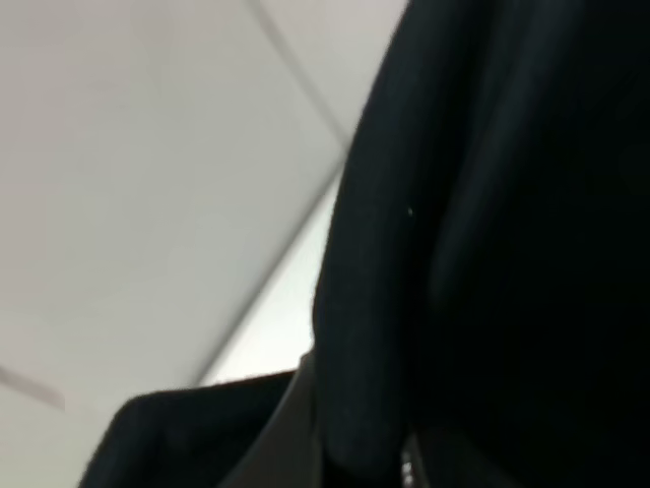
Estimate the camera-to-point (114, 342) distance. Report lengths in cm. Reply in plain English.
Close to 54 cm.
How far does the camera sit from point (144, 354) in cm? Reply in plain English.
Approximately 57 cm.
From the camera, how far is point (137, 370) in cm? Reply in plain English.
Looks like 57 cm.
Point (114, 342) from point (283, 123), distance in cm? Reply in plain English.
About 29 cm apart.
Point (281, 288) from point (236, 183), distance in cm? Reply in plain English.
12 cm
